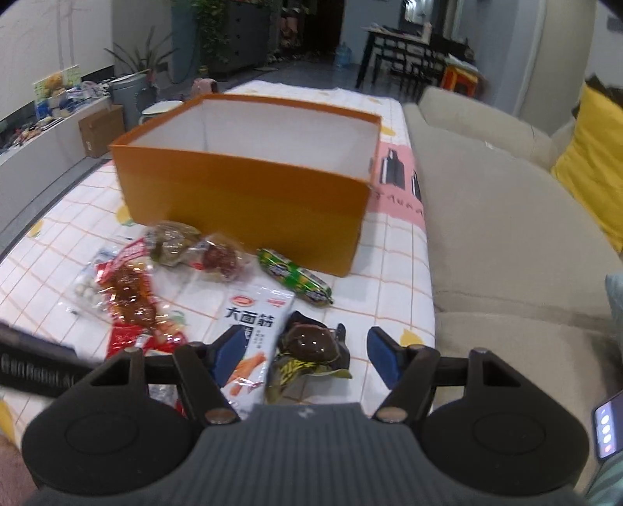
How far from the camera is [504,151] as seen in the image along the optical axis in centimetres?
70.3

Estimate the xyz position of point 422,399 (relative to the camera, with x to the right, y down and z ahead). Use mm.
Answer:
(29, 34, 63)

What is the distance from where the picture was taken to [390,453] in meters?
0.044

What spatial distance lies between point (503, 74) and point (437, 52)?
40.13 inches

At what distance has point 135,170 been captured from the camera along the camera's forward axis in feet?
0.890

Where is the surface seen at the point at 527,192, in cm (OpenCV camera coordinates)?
(51.4, -16.5, 52.6)

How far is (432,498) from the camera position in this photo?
0.032 m

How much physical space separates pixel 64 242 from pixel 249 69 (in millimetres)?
3856

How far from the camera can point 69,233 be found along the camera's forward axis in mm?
313

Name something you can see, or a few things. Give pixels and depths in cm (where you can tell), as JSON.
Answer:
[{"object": "yellow cushion", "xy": [592, 156]}, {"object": "orange box", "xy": [249, 195], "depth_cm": 25.9}, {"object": "phone", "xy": [608, 428]}, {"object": "beige sofa", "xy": [506, 234], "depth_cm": 40.7}, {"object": "dark black-and-yellow pack", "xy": [308, 350], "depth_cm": 21.1}, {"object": "green pack", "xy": [296, 278], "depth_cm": 27.2}]

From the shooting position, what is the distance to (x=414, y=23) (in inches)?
129.32

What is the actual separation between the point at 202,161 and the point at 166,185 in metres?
0.061

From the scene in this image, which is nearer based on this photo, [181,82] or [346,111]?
[346,111]

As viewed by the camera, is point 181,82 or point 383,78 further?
point 383,78

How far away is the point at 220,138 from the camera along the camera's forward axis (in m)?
0.451

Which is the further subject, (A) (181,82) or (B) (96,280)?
(A) (181,82)

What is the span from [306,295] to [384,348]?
0.161 meters

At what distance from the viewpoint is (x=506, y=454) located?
37 mm
